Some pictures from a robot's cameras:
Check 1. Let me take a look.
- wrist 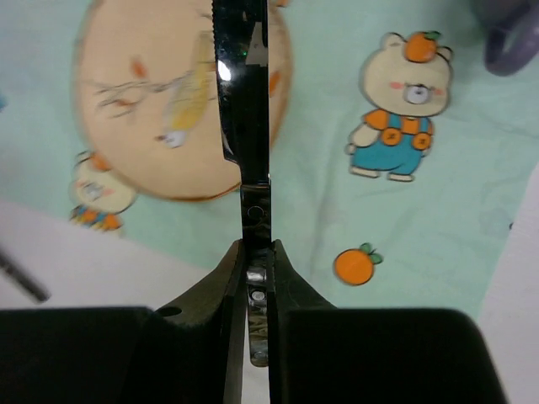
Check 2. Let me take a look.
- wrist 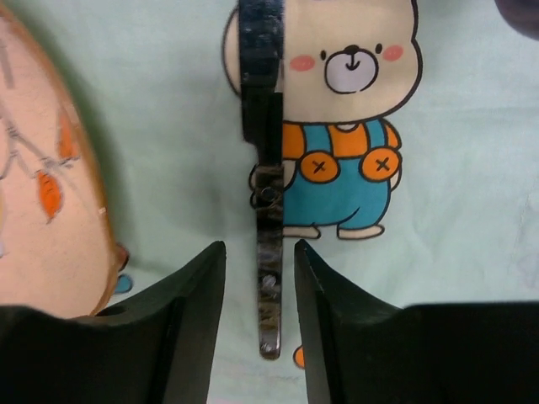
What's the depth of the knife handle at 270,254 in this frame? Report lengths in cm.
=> 15.7 cm
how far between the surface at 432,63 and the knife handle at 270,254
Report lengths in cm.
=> 10.1 cm
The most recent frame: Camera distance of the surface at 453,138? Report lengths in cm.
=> 12.6 cm
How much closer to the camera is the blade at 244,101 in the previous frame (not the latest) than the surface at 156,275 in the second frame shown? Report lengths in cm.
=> 6.5 cm
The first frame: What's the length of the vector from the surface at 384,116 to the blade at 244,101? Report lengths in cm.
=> 18.6 cm
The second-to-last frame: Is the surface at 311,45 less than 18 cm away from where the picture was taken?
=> no
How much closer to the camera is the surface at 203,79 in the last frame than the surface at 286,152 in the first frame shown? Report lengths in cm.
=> 15.8 cm
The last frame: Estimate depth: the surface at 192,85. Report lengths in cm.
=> 13.1 cm
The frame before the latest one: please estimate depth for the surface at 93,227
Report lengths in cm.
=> 34.4 cm
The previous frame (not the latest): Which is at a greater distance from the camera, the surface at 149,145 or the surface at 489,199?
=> the surface at 149,145
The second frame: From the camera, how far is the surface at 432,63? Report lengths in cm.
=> 11.6 cm
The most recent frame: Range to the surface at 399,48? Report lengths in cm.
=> 11.5 cm
